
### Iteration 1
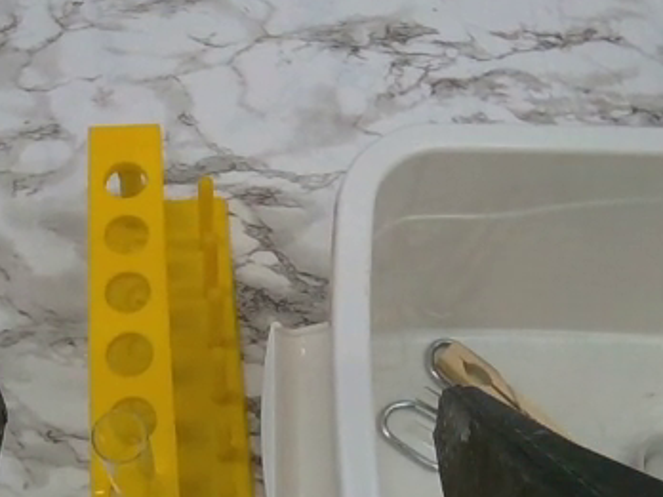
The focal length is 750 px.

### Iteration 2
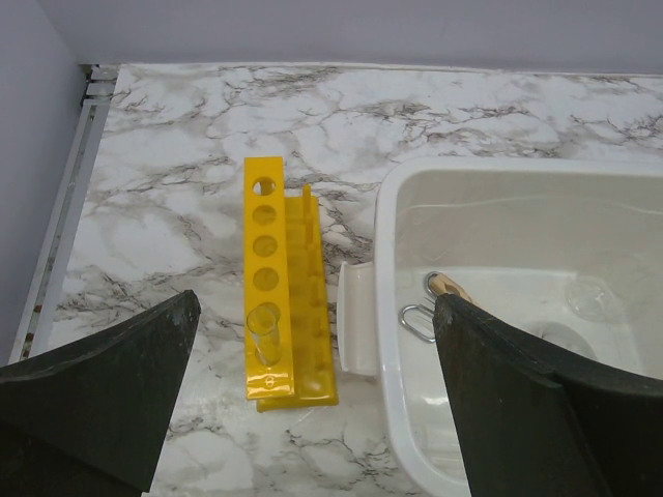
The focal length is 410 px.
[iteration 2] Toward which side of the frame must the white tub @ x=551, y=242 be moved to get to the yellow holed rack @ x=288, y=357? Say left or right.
left
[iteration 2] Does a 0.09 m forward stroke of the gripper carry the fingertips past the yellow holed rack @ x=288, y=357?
Yes
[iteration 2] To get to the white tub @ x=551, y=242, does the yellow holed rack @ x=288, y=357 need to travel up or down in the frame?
up
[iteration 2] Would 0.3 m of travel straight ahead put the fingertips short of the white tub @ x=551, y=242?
No
